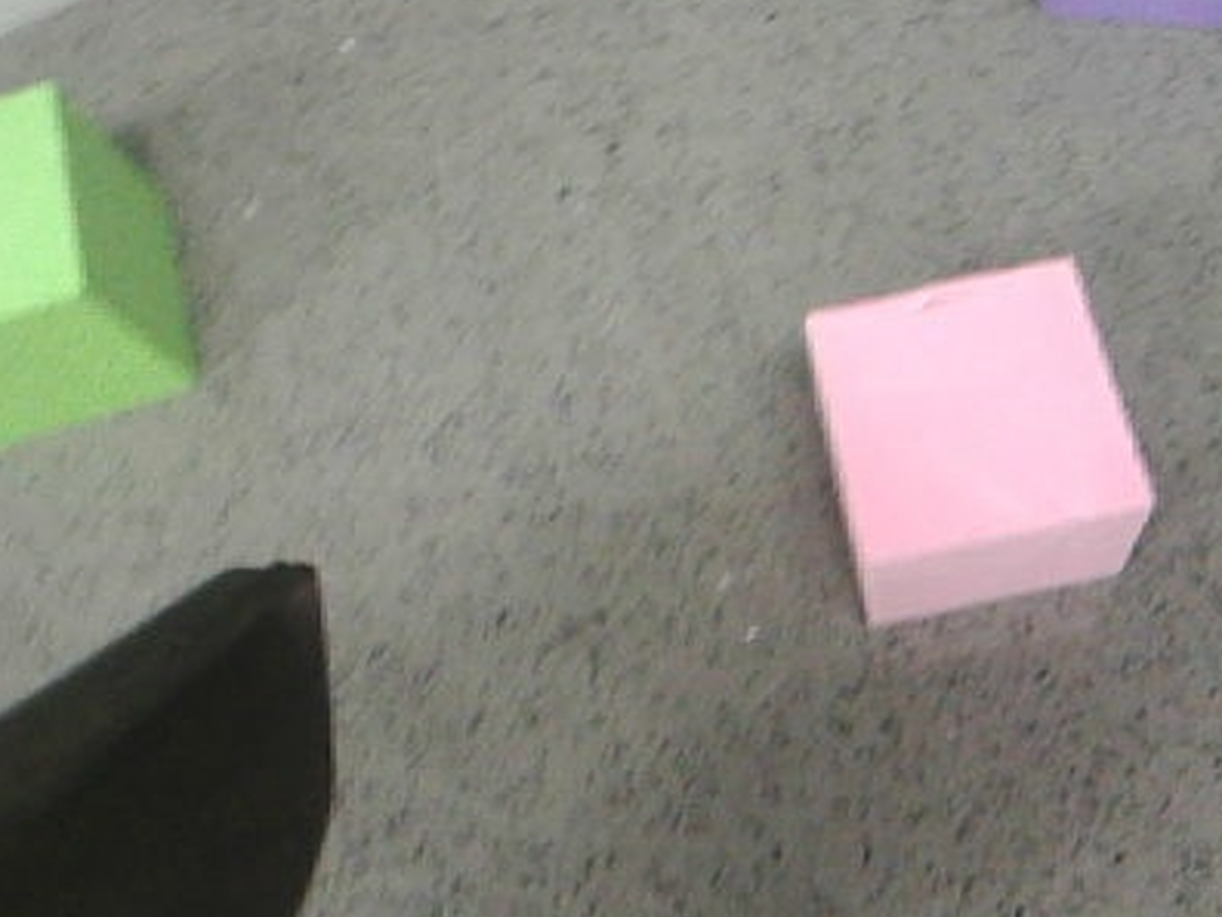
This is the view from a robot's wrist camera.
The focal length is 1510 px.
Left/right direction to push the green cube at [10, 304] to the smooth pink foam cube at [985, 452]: right.
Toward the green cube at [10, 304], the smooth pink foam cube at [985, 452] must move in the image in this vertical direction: up.
